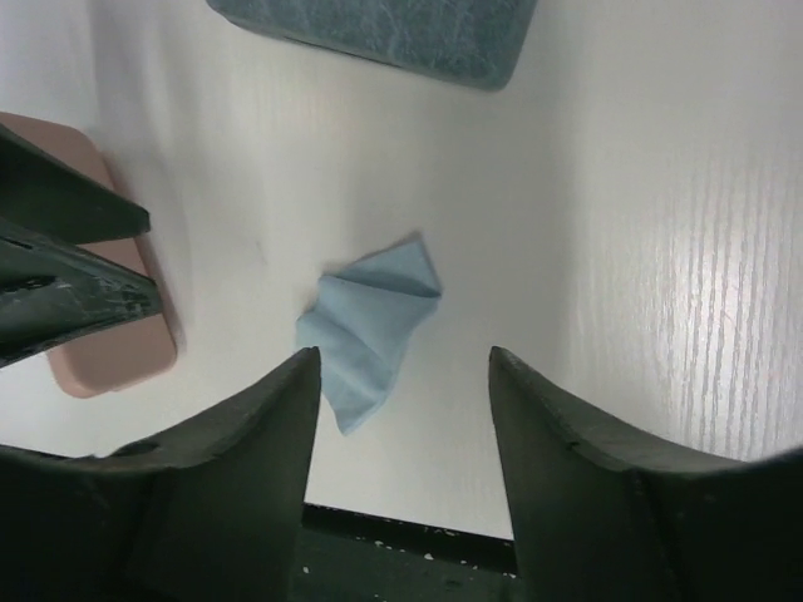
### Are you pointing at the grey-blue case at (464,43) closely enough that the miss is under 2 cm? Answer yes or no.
no

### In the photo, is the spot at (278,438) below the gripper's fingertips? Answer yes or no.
yes

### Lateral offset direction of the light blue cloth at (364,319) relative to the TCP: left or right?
left

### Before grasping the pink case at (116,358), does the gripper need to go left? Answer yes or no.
yes

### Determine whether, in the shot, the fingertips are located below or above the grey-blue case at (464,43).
below

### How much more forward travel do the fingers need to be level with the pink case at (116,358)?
6.9 cm

